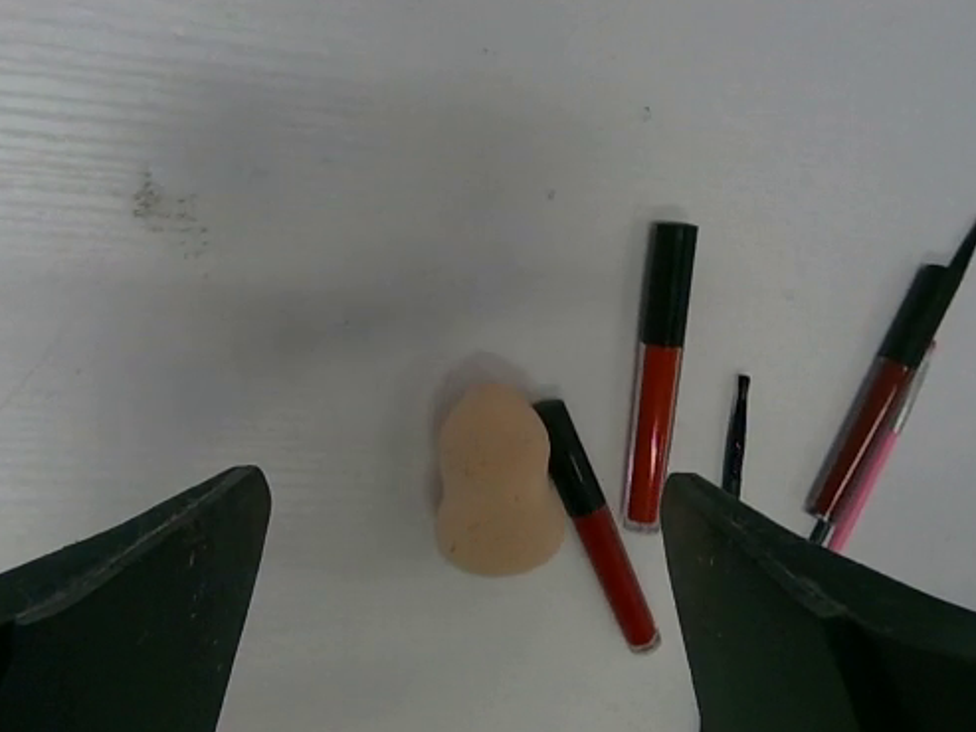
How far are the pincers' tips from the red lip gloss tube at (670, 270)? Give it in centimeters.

12.3 cm

